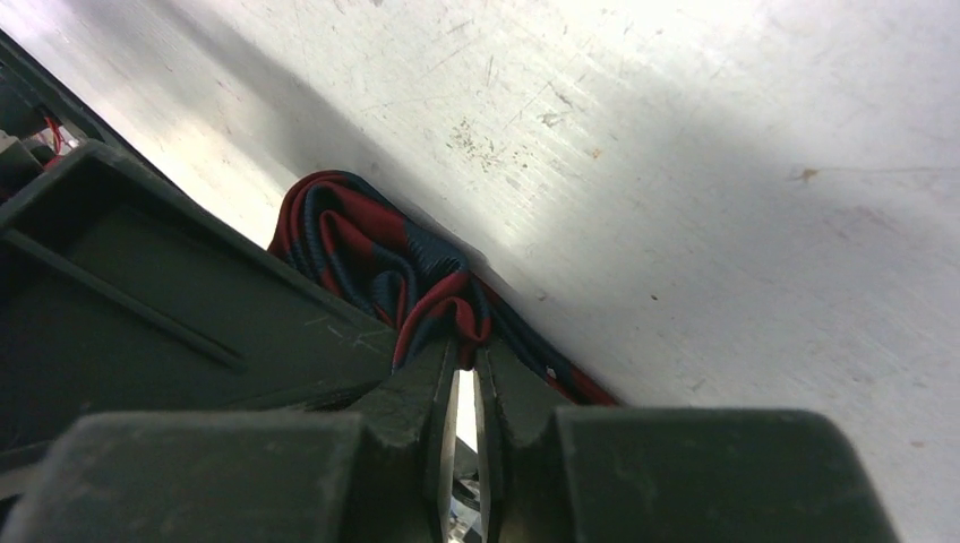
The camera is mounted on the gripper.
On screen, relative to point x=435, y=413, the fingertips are higher.
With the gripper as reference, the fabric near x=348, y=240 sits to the left.
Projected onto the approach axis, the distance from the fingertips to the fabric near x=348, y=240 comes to 1 centimeter.
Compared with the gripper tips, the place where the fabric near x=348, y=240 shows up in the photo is higher.
